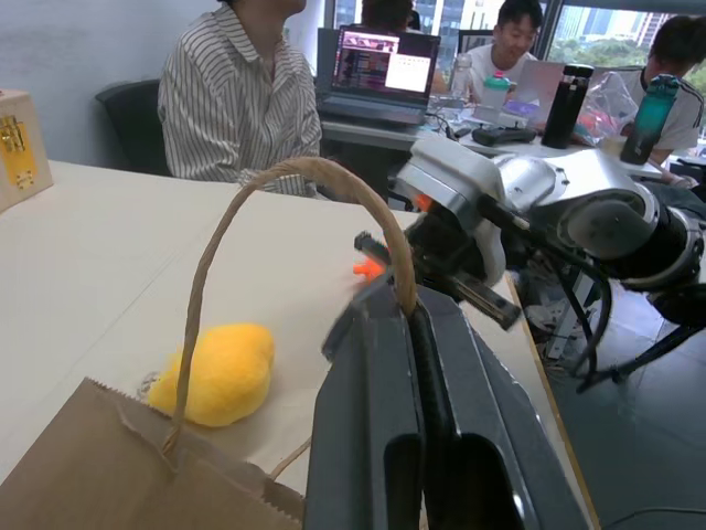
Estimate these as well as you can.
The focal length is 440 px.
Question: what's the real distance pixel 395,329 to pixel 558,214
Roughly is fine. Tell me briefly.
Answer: Approximately 10 inches.

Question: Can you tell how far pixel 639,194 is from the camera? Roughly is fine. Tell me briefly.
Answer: Pixel 639,194 sits about 12 inches away.

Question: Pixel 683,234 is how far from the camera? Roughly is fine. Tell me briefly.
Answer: The depth is 12 inches.

